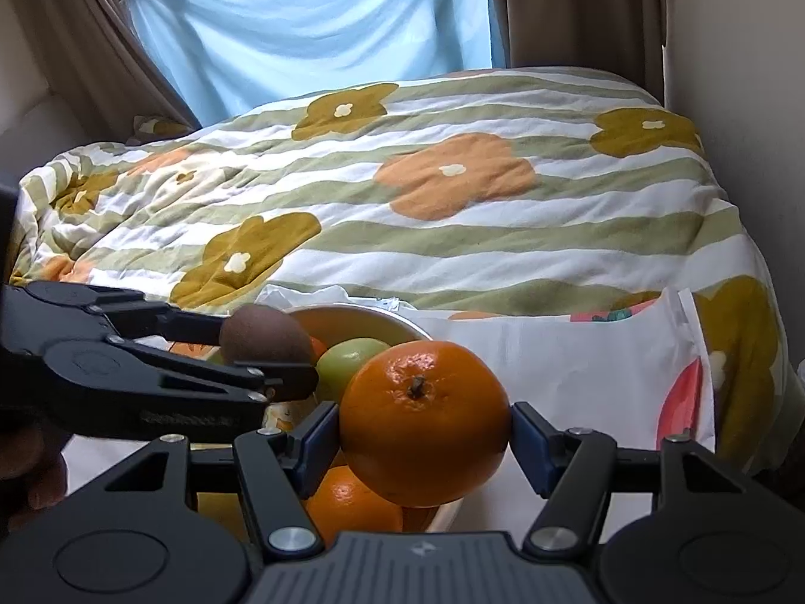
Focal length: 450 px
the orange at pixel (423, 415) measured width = 2 in
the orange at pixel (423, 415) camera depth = 5 in
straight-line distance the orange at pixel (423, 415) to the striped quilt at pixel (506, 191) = 25 in
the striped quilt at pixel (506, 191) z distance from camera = 28 in
